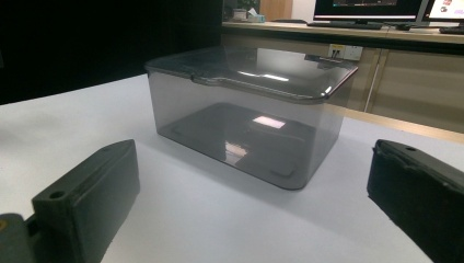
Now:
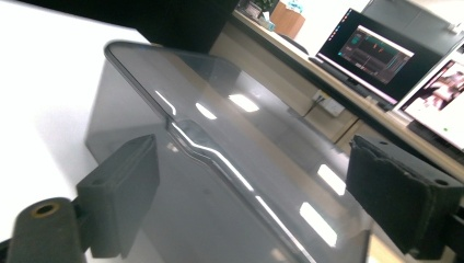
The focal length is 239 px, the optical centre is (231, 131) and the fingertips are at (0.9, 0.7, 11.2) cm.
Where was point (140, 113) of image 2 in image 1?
[178, 85]
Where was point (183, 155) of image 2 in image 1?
[207, 88]
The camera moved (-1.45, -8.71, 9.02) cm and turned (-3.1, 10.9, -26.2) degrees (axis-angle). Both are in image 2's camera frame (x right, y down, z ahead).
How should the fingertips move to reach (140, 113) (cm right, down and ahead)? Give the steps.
Match in image 1: (178, 85)
Lens distortion: small
Corrected for the turn = (178, 85) rotated by (3.1, -10.9, 26.2) degrees = (159, 38)
Shift in y = 38 - 113 = -75 px
Pixels from centre = 38 - 131 = -93 px
Depth = (focal length * move down - pixels from centre * move ahead) / shift = (239 * (-8.71) - (-93) * 9.02) / (-75) = (-2081.69 - (-838.86)) / (-75) = -1242.83 / (-75) = 16.6 cm
Right of the camera = (x - centre x) * depth / focal length = (140 - 231) * 16.6 / 239 = -6.3 cm
Down from the camera = (y - centre y) * depth / focal length = (113 - 131) * 16.6 / 239 = -1.3 cm
From the fingertips = (right, down, depth) - fingertips = (-6.3, -1.3, 16.6) - (0.9, 0.7, 11.2) = (-7.2, -2.0, 5.4) cm
Between the fingers? no
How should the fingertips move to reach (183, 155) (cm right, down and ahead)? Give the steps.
Match in image 1: (207, 88)
Lens distortion: small
Corrected for the turn = (207, 88) rotated by (3.1, -10.9, 26.2) degrees = (186, 56)
Shift in y = 56 - 155 = -99 px
Pixels from centre = 56 - 131 = -75 px
Depth = (focal length * move down - pixels from centre * move ahead) / shift = (239 * (-8.71) - (-75) * 9.02) / (-99) = (-2081.69 - (-676.5)) / (-99) = -1405.19 / (-99) = 14.2 cm
Right of the camera = (x - centre x) * depth / focal length = (183 - 231) * 14.2 / 239 = -2.9 cm
Down from the camera = (y - centre y) * depth / focal length = (155 - 131) * 14.2 / 239 = 1.4 cm
From the fingertips = (right, down, depth) - fingertips = (-2.9, 1.4, 14.2) - (0.9, 0.7, 11.2) = (-3.8, 0.7, 3.0) cm
Between the fingers? no
